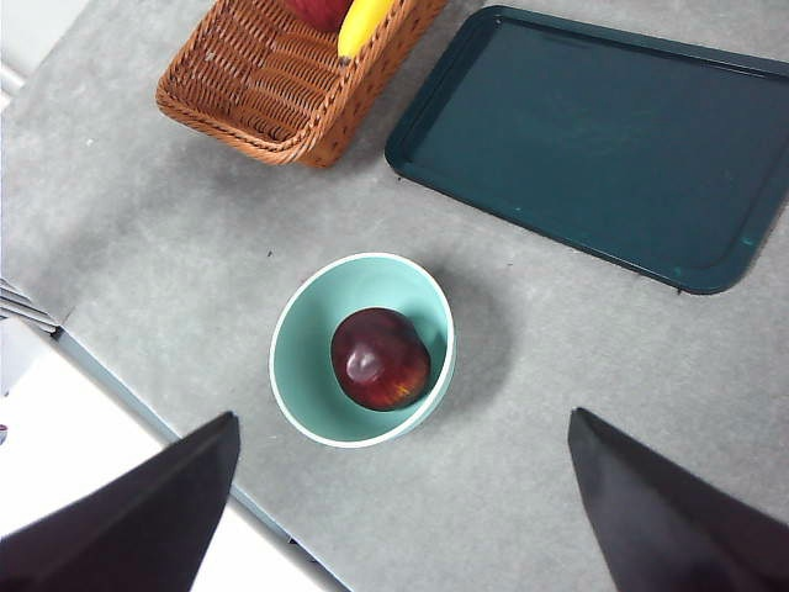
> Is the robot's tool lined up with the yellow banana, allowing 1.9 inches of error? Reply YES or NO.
NO.
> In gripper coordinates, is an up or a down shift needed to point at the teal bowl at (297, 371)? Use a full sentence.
In the end effector's frame, pointing straight at the teal bowl at (297, 371) requires the gripper to move down.
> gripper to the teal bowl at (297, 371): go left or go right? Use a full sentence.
To center on the teal bowl, the arm must translate left.
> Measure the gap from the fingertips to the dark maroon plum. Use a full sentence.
The dark maroon plum is located 7.9 inches from the end effector's fingertips.
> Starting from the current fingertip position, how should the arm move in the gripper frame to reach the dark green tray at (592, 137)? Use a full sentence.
In the end effector's own frame, reaching the dark green tray takes a move of 5.1 inches right, 1.3 inches up and 11.5 inches forward.
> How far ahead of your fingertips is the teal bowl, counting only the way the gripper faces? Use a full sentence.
The forward offset of the teal bowl from the gripper's fingertips along the approach axis is 8.3 inches.
